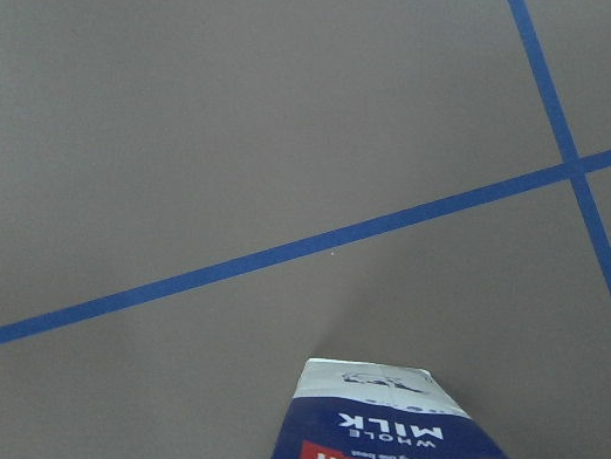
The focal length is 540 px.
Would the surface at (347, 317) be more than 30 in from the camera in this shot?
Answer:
nope
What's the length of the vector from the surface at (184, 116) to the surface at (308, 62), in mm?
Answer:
Roughly 86 mm in a straight line.
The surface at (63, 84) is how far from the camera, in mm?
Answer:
Maybe 353 mm.
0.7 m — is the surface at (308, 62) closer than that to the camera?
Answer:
yep
